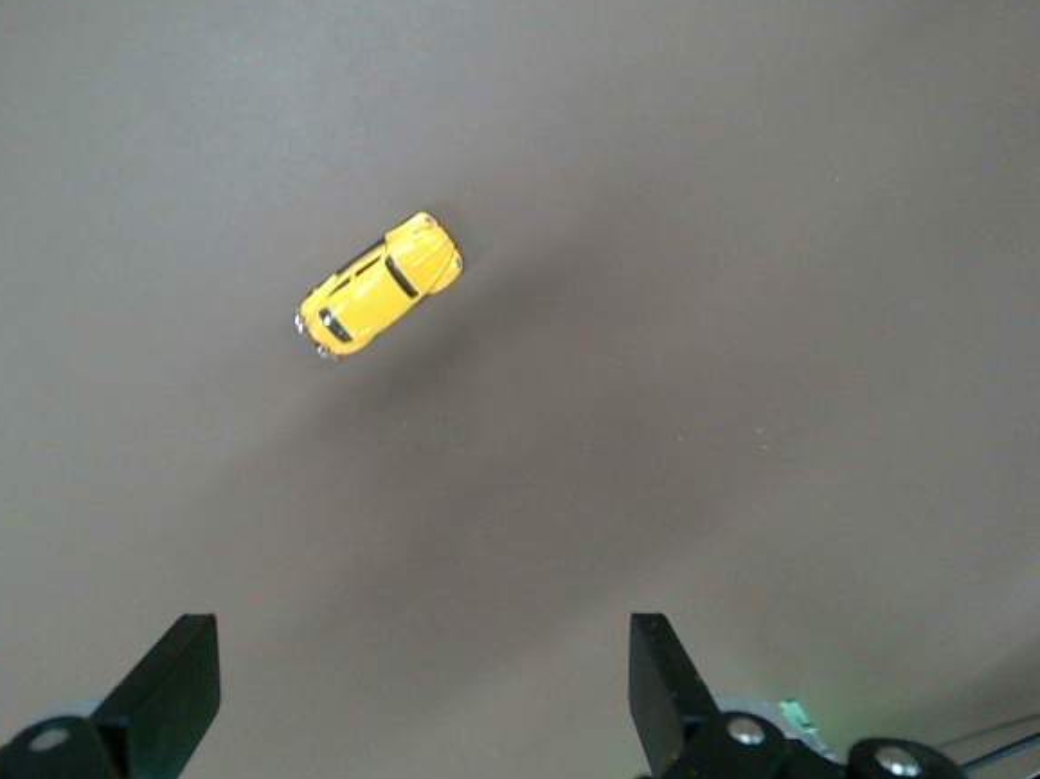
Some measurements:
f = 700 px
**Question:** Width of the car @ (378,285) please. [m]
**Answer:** 0.04 metres

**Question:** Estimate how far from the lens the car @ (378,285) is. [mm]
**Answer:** 419 millimetres

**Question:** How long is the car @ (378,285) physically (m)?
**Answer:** 0.11 metres

